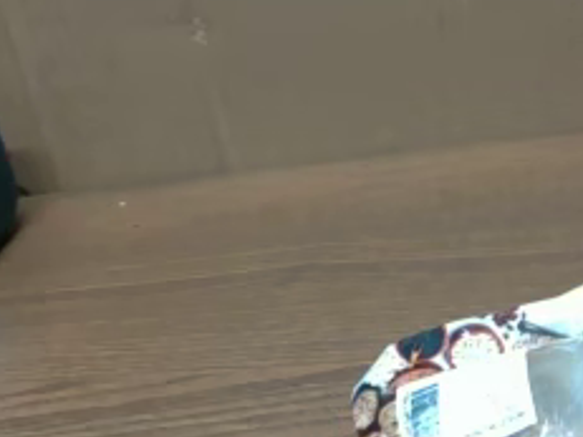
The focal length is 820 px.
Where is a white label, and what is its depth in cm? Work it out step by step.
Position in the image: (463, 405)
Edge pixels: (401, 435), (531, 393)
Span in the image = √((531 − 401)² + (435 − 393)²) = 137 px
Actual span ≈ 4.6 cm
Depth = focal length × actual span ÷ span in the image = 820 × 4.6 ÷ 137 = 27.5 cm
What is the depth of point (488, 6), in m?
0.561
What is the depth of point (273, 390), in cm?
40.0
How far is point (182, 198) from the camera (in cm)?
62.8
